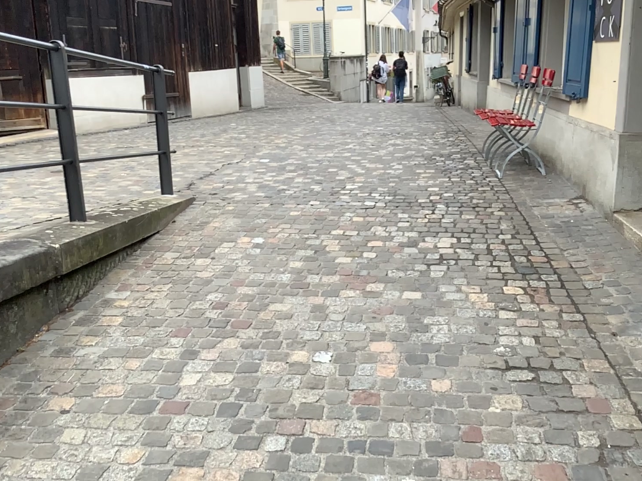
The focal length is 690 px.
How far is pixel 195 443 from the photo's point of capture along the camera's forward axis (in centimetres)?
239

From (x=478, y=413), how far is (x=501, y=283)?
126cm

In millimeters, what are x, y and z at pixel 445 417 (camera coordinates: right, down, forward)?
(446, 629, 2466)

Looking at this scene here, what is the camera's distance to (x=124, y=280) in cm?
384

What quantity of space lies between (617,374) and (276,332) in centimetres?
145

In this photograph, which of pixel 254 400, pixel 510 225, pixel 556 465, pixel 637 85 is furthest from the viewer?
pixel 510 225

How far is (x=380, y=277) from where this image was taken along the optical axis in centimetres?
377

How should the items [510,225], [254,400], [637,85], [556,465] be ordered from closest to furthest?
1. [556,465]
2. [254,400]
3. [637,85]
4. [510,225]

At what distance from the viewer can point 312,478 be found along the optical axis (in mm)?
2181

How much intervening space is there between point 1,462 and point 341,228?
9.00ft

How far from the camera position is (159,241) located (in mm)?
4453

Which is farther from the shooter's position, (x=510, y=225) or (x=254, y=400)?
(x=510, y=225)

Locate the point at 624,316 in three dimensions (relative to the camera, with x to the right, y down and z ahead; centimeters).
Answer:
(139, 35, 313)

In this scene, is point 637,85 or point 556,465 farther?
point 637,85

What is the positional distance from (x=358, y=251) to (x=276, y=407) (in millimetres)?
1762

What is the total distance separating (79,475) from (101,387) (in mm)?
557

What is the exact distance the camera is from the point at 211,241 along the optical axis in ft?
14.6

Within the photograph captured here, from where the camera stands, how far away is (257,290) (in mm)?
3655

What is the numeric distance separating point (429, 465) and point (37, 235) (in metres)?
2.20

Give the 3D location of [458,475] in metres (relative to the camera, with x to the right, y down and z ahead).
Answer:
(0.43, 0.73, 2.15)

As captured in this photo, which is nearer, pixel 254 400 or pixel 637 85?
pixel 254 400

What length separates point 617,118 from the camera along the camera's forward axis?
13.9ft

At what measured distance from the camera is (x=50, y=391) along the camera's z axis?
2767 mm
